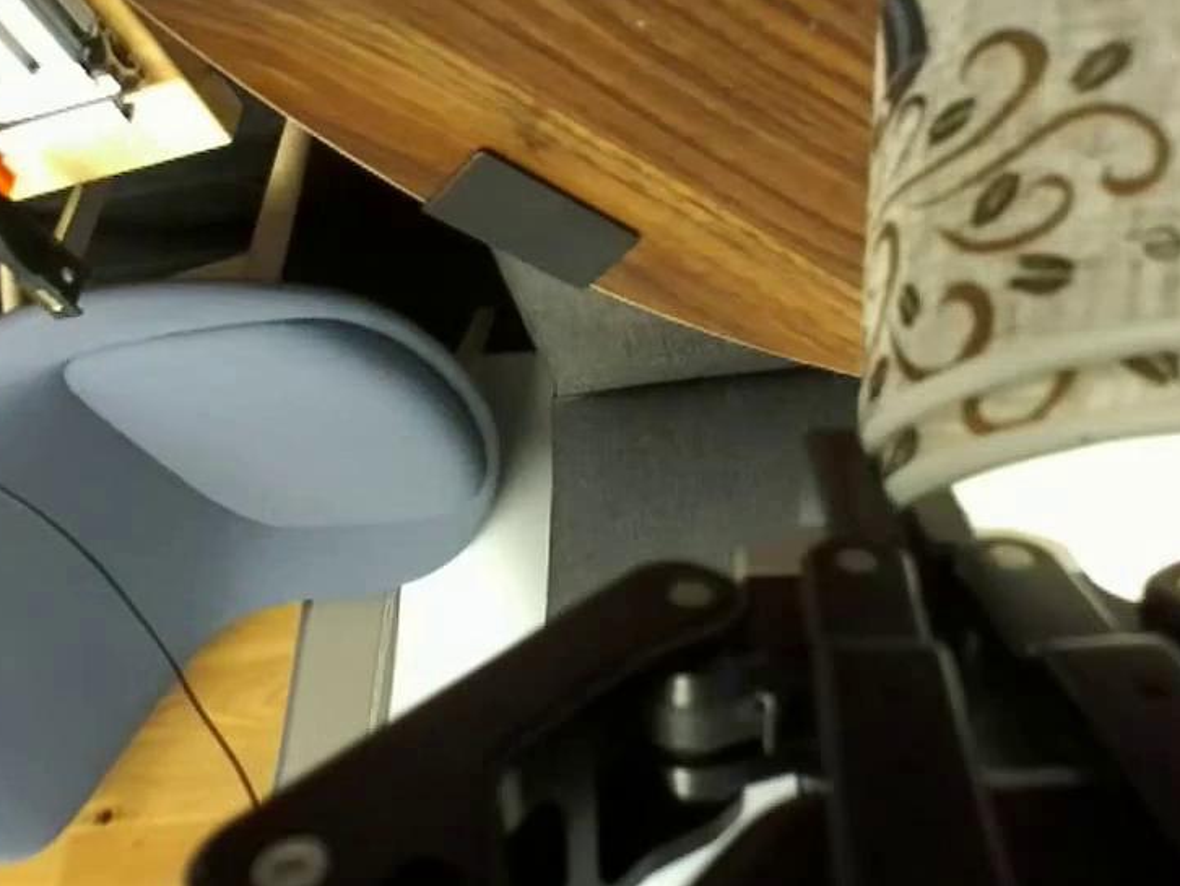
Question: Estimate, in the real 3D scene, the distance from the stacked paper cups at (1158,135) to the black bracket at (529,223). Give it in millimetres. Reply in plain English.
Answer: Straight-line distance, the stacked paper cups at (1158,135) to the black bracket at (529,223): 195 millimetres.

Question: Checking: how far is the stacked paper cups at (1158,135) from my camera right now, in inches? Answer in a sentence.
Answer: Looking through the camera, the stacked paper cups at (1158,135) is about 5.5 inches away.

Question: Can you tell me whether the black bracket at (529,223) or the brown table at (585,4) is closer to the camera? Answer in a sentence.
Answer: Between the black bracket at (529,223) and the brown table at (585,4), the one closer to the camera is the brown table.

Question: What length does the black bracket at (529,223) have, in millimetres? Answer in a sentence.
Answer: From one end to the other, the black bracket at (529,223) is roughly 51 millimetres.

